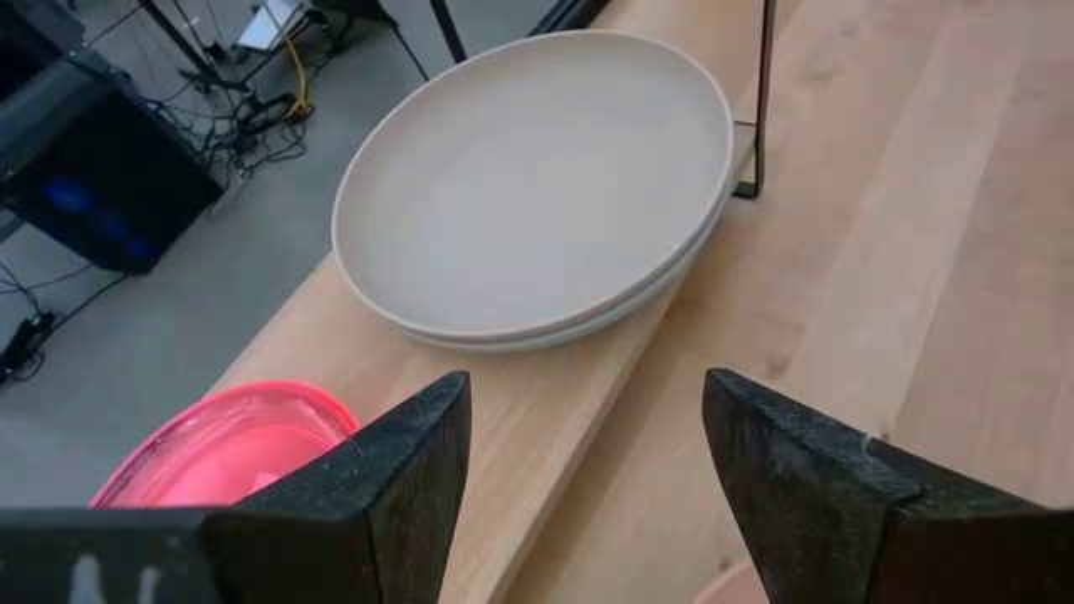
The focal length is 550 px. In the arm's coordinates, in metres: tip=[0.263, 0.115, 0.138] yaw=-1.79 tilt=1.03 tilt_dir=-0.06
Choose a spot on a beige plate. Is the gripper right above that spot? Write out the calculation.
Beige plate: at (537, 185)
Where the gripper would land: (658, 563)
Error right in the picture ≈ -0.032 m
Error up in the picture ≈ 0.162 m
Picture right, in the arm's axes = (cos(yaw), sin(yaw)) = (cos(-1.79), sin(-1.79)) = (-0.217, -0.976)
Picture up, in the arm's axes = (-sin(yaw), cos(yaw)) = (0.976, -0.217)
Move = error right × picture right + error up × picture up = -0.032 × (-0.217, -0.976) + 0.162 × (0.976, -0.217) = (0.165, -0.004) m
New position = tip + move = (0.263, 0.115) + (0.165, -0.004) = (0.428, 0.111) m
Length of the move = √(0.165² + (-0.004)²) = 0.165 m
Lined up (within 0.02 m)? 0.165 ≥ 0.02, so no
